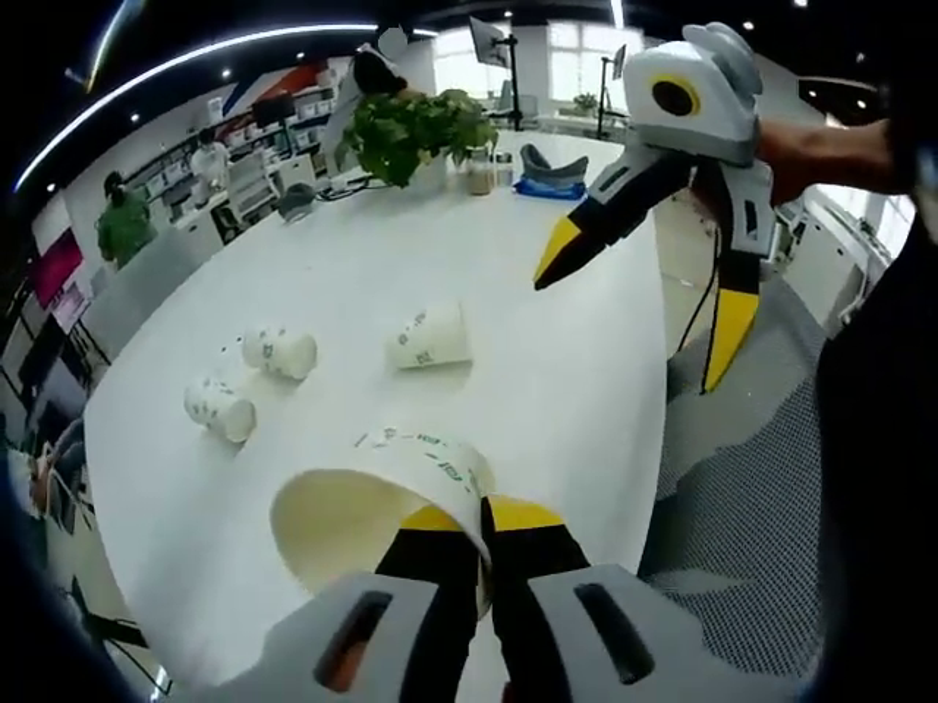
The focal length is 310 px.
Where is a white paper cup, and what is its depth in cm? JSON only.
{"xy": [434, 337], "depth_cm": 30.2}
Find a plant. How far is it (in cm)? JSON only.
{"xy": [396, 135], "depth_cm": 53.0}
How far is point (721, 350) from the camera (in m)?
0.103
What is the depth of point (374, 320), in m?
0.403
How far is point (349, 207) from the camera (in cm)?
74.5
